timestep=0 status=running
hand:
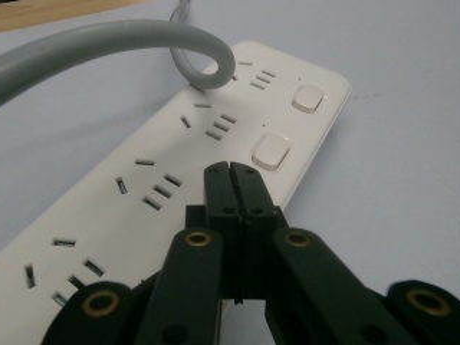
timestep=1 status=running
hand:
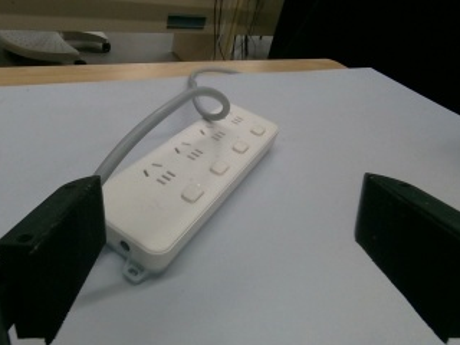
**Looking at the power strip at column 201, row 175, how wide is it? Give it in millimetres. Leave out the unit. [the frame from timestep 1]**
73

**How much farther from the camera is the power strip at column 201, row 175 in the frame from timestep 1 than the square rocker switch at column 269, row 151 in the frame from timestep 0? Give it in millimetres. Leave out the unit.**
121

